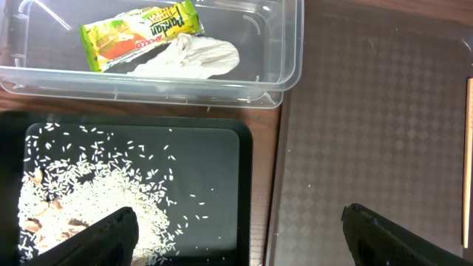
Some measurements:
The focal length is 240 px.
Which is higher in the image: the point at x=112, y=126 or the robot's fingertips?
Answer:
The point at x=112, y=126.
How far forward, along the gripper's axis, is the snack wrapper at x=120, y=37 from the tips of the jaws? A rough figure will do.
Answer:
Approx. 0.22 meters.
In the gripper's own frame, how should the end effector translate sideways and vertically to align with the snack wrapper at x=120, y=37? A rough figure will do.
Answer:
0.13 meters to the left, 0.05 meters up.
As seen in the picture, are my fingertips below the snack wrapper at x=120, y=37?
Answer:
Yes.
